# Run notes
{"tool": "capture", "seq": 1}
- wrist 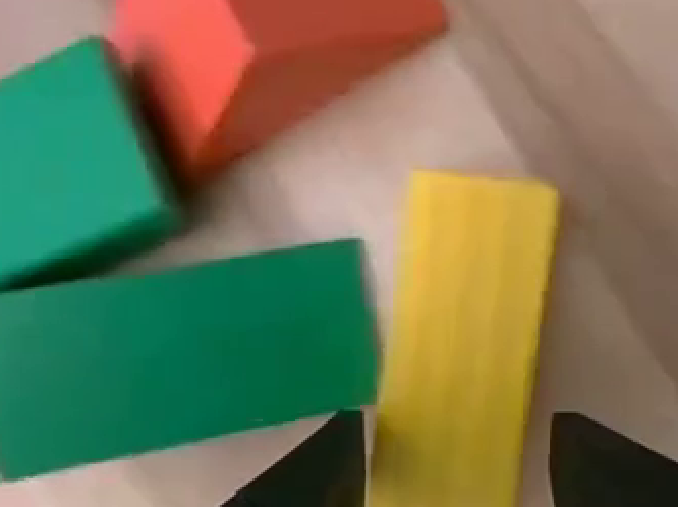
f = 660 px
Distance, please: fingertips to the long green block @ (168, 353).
Roughly 2.0 inches

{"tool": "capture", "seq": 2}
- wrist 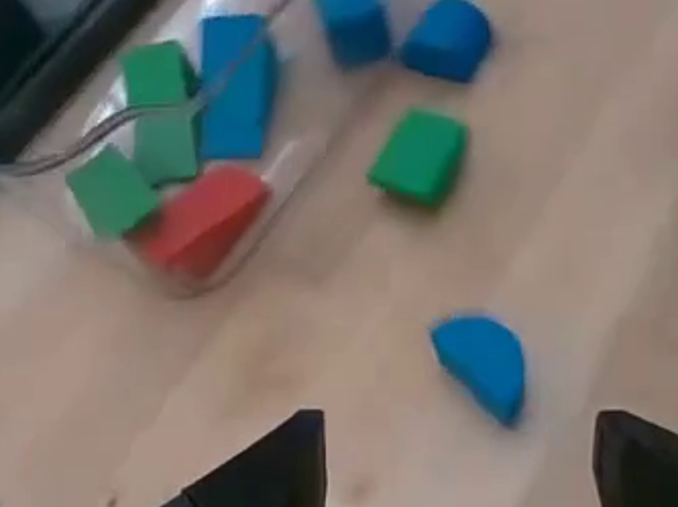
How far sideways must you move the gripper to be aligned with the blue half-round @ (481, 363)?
0.7 inches to the right

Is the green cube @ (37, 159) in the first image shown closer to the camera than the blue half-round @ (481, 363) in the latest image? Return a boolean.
True

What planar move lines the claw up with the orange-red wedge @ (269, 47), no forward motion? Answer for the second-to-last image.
1.1 inches to the left; 2.4 inches up

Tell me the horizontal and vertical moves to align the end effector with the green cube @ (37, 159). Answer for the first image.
2.6 inches to the left; 1.8 inches up

